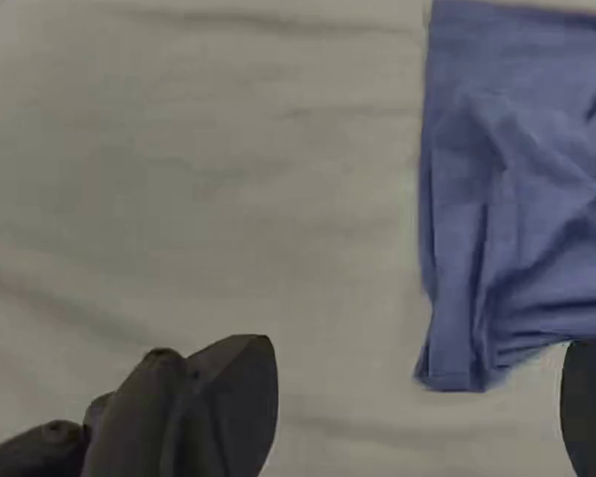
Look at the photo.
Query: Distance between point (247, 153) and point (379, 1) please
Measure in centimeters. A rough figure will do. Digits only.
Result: 20
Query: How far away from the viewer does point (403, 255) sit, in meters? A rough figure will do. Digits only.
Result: 0.25
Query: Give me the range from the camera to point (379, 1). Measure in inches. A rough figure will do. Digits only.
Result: 14
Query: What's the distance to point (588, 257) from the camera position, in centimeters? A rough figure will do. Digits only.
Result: 21
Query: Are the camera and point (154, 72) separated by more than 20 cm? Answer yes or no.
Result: Yes.
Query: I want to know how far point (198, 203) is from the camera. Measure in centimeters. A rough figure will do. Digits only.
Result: 30
